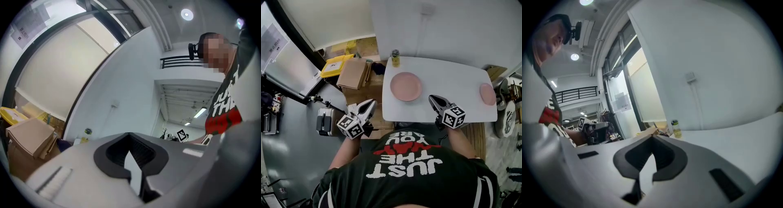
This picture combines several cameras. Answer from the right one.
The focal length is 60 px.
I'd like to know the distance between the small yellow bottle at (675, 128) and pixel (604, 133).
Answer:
About 50.3 cm, straight-line.
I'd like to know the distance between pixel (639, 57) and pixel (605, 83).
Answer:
About 281.4 cm, straight-line.
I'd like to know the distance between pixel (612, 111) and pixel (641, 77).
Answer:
About 247.6 cm, straight-line.
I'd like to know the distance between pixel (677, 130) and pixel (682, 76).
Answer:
About 49.5 cm, straight-line.
